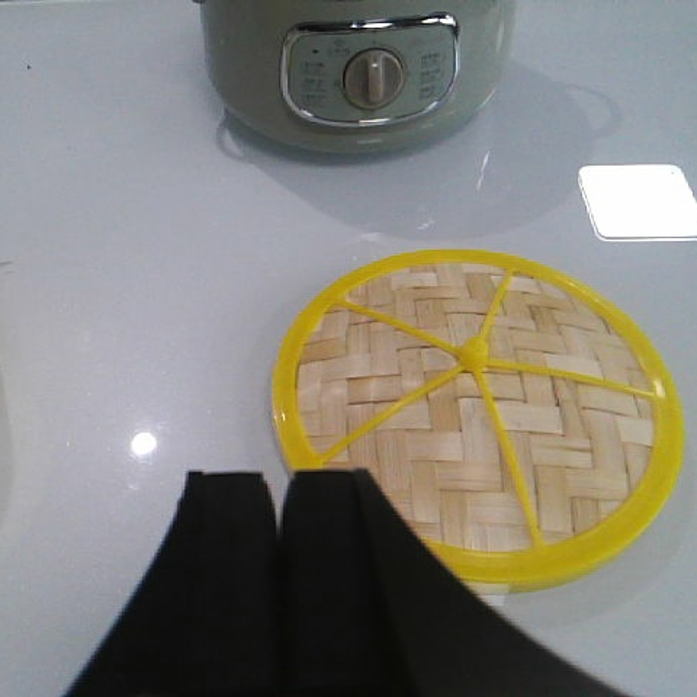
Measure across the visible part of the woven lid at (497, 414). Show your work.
Physical size ≈ 21.7 cm
Edge pixels: (316, 298), (653, 515)
Size in the image = √((653 − 316)² + (515 − 298)²) = 401 px
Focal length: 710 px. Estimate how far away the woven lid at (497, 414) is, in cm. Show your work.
Depth = focal length × physical size ÷ size in the image = 710 × 21.7 ÷ 401 = 38.4 cm
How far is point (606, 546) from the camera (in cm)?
34.4
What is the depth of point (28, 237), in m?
0.531
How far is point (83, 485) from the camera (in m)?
0.399
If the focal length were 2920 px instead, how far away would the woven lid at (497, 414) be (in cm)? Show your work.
Depth = focal length × physical size ÷ size in the image = 2920 × 21.7 ÷ 401 = 158.0 cm
